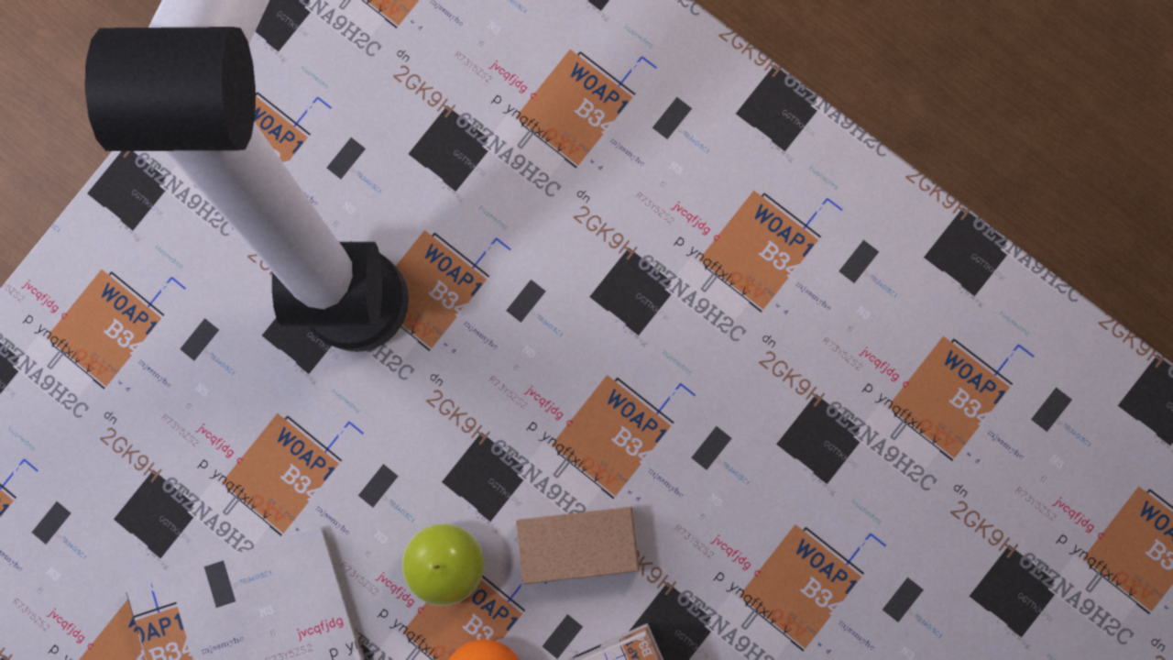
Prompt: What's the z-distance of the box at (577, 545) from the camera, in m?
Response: 1.17

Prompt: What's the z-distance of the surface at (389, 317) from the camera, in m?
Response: 1.19

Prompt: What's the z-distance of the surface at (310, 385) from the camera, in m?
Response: 1.22

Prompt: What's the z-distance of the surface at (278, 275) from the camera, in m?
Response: 1.03

